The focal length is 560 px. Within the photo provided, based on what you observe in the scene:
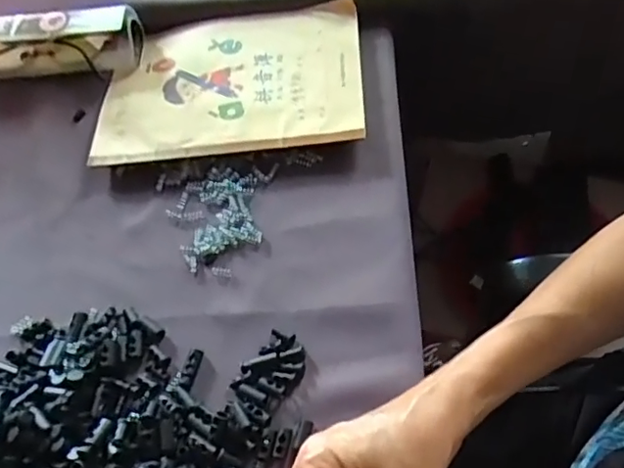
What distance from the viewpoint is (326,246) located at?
0.406 meters

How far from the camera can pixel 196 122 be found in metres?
0.464

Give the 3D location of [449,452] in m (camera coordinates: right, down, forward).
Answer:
(0.070, 0.112, 0.266)

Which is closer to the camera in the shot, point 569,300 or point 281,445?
point 569,300

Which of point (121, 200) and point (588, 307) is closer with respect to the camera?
point (588, 307)

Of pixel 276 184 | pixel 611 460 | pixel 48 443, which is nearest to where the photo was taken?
pixel 611 460

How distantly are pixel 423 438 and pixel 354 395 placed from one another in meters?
0.086

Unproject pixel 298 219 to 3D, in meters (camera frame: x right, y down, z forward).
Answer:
(-0.007, -0.009, 0.421)

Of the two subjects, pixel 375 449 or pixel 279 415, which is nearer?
pixel 375 449

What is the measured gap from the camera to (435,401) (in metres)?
0.277

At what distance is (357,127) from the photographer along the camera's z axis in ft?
1.424

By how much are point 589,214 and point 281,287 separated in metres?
0.560

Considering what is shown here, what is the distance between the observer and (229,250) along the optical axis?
1.372ft

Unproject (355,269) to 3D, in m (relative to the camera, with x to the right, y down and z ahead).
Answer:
(0.032, 0.026, 0.390)

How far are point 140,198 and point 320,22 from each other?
0.210 m

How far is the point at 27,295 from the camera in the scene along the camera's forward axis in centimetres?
42.9

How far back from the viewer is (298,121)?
0.452 metres

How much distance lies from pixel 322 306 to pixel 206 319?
7.9 cm

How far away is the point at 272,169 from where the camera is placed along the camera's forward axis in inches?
17.46

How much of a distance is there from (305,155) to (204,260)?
0.363 ft

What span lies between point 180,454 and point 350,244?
174mm

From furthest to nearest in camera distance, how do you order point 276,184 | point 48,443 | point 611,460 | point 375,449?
point 276,184 > point 48,443 > point 611,460 > point 375,449

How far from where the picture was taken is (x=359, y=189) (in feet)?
1.394
